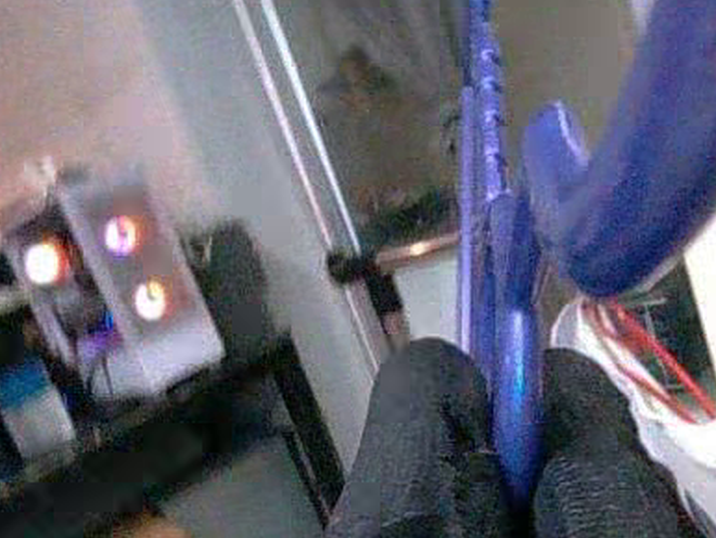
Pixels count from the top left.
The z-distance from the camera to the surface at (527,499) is 70 mm.
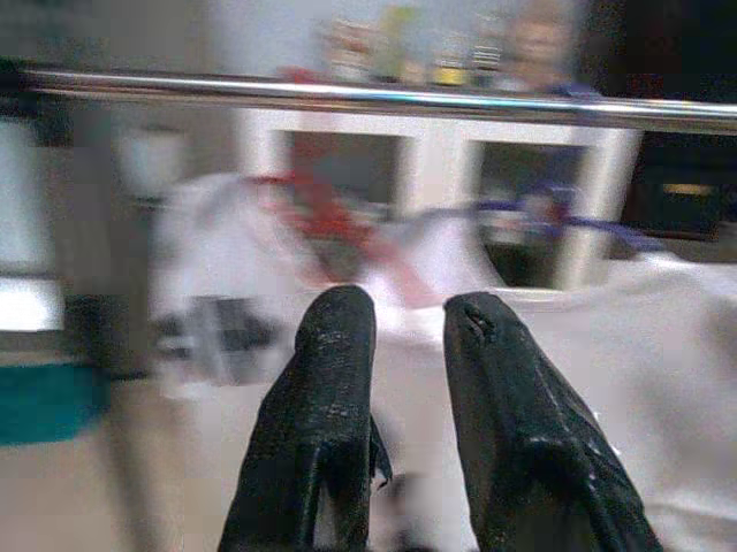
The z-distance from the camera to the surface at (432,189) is 883 mm.
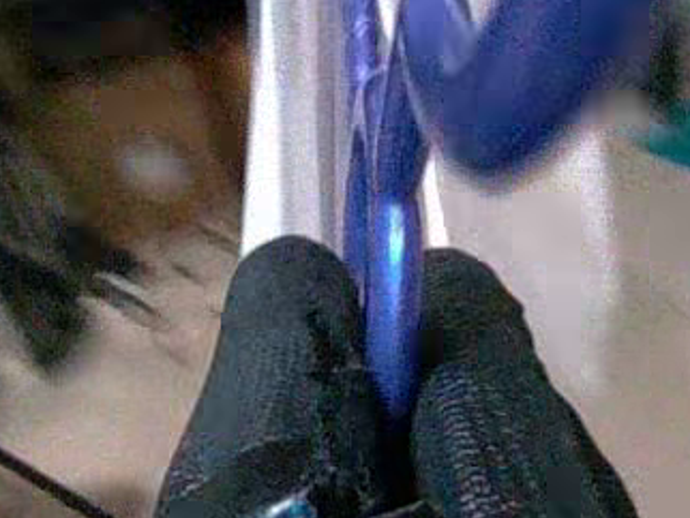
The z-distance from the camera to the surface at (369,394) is 70 mm.
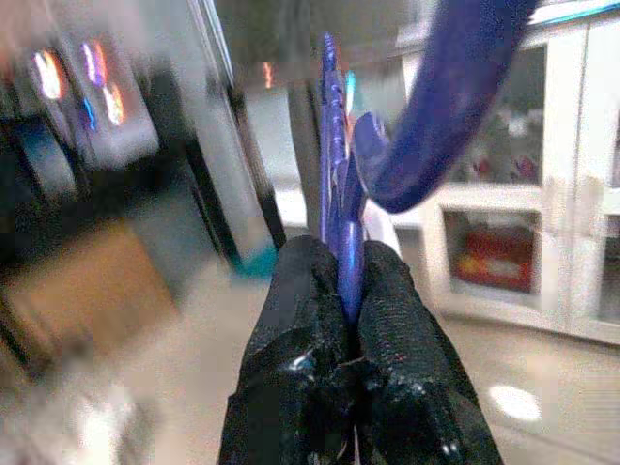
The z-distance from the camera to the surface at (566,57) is 767 mm.
